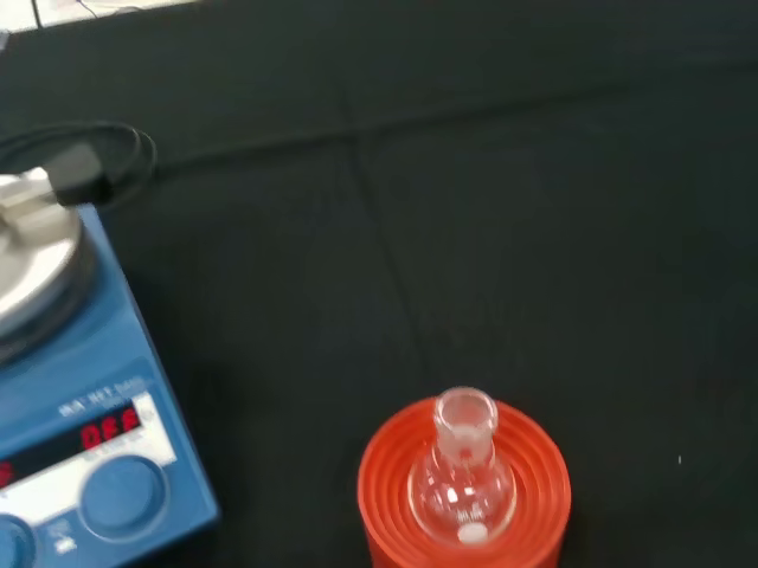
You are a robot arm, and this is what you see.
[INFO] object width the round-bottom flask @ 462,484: 4.3cm
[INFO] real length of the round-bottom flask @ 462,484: 6.8cm
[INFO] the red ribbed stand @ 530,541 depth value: 30.9cm
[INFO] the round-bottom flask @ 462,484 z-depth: 31.0cm
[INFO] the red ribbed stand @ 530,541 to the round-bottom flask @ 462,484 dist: 3.7cm
